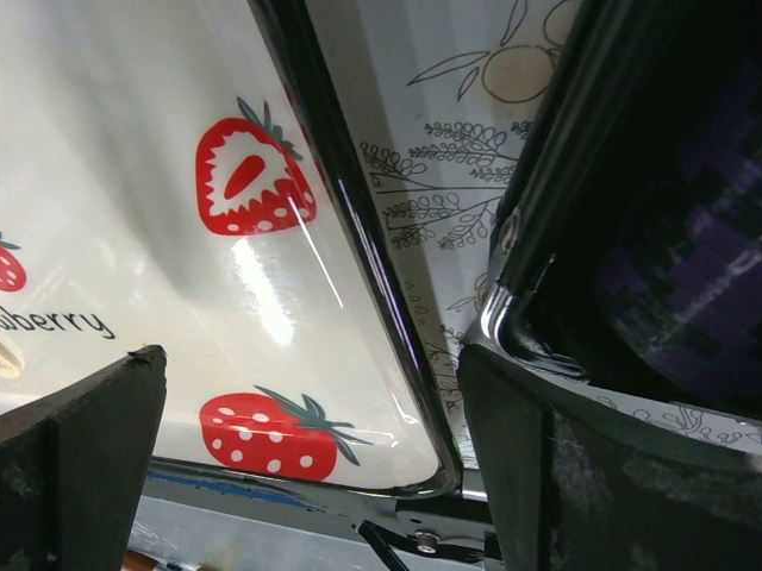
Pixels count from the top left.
how far is the white strawberry-printed tray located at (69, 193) in front of gripper along the direction its pointing
(Unit: centimetres) Answer in a sentence.
It's 3.0 centimeters.
Check: the white strawberry-printed tray lies to the left of the end effector?
Yes.
